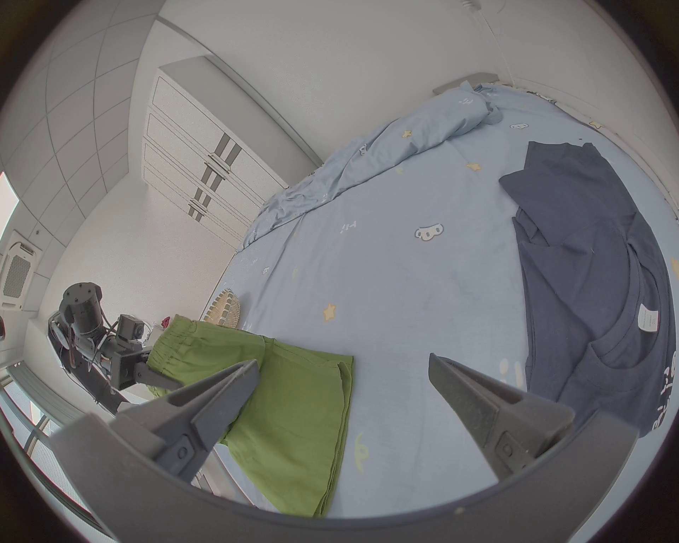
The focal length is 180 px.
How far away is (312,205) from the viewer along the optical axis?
73.9cm

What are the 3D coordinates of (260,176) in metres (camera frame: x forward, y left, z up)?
(1.311, 0.635, 0.769)

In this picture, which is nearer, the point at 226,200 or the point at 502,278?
the point at 502,278

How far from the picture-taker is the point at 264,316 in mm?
500

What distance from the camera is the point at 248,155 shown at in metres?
1.144

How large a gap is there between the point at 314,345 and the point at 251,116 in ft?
5.719

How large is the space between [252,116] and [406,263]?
5.613 ft

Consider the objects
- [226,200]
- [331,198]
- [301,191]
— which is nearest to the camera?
[331,198]

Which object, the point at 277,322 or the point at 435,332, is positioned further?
the point at 277,322

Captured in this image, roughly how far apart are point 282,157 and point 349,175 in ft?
3.497

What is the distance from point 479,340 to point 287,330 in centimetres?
36.5

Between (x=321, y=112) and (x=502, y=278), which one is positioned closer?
(x=502, y=278)

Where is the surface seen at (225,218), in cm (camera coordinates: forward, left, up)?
(186.3, 130.1, 61.7)

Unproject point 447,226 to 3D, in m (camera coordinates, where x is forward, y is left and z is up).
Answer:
(0.283, -0.188, 0.079)

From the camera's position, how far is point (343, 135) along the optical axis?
1.360m

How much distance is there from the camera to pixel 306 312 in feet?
1.293

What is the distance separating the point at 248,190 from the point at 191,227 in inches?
53.79

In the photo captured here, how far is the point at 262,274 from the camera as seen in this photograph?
68.7 centimetres

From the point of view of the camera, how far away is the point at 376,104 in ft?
3.520

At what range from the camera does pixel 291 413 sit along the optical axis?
250 mm

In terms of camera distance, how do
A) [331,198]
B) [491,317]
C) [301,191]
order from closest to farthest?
[491,317] < [331,198] < [301,191]

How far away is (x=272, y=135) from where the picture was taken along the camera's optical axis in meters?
1.270

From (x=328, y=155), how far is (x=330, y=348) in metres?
1.752
